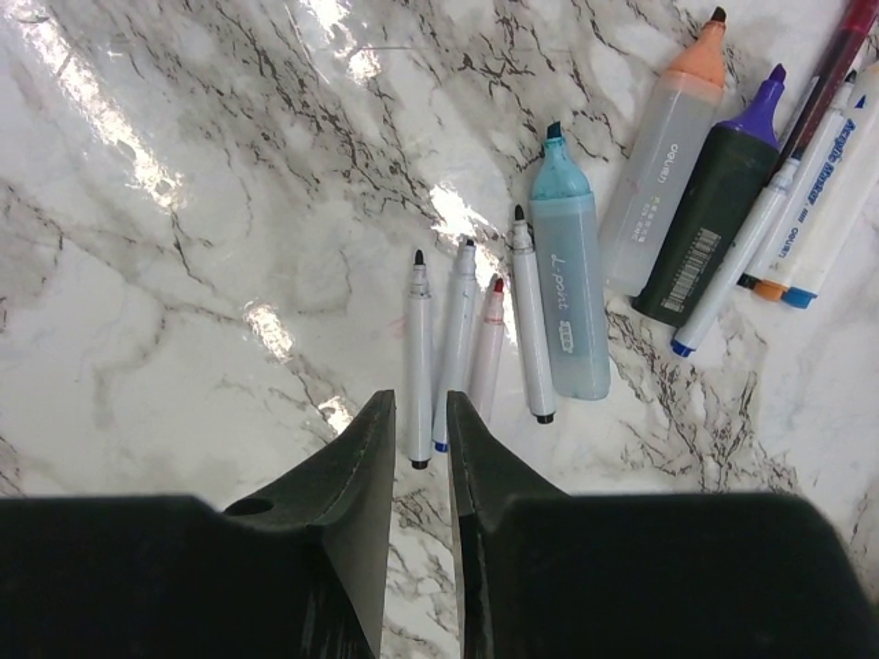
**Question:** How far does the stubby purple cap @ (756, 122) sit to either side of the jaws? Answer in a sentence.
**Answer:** To line the gripper up with the stubby purple cap @ (756, 122), it needs to move 0.119 m right.

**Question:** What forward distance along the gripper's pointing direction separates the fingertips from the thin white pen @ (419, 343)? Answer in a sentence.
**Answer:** Along the tool axis, the thin white pen @ (419, 343) sits beyond the tool tip by 0.051 m.

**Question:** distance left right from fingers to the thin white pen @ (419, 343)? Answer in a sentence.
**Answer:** Measured sideways from the fingers, the position of the thin white pen @ (419, 343) is 0.003 m left.

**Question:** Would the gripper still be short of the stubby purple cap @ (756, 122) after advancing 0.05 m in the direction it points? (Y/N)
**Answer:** Y

